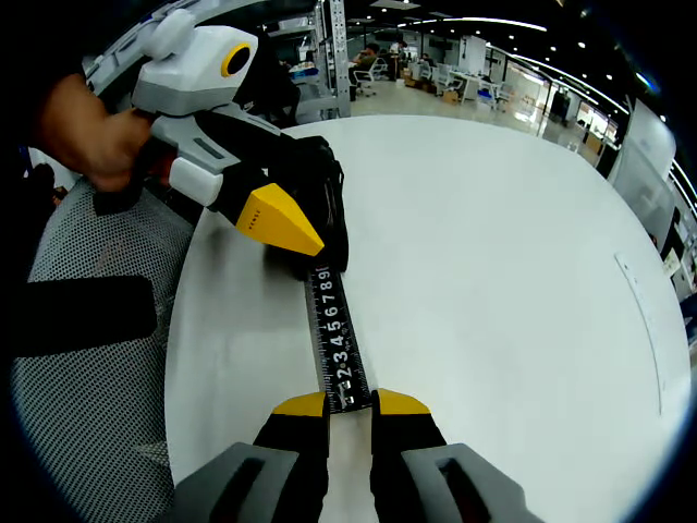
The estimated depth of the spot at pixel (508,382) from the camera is 0.12 m.
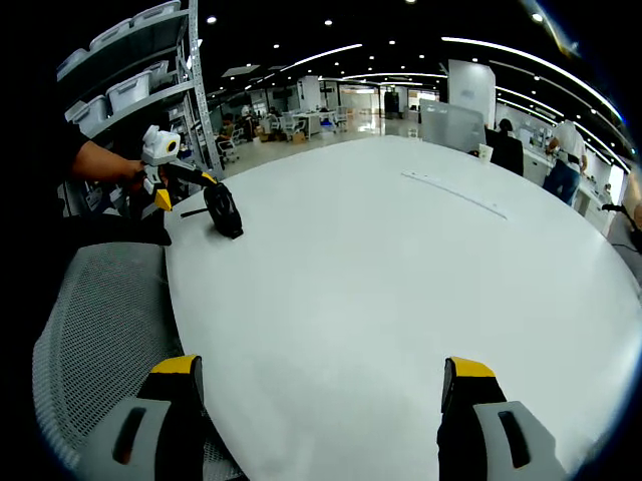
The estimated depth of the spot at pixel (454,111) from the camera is 0.85 m.
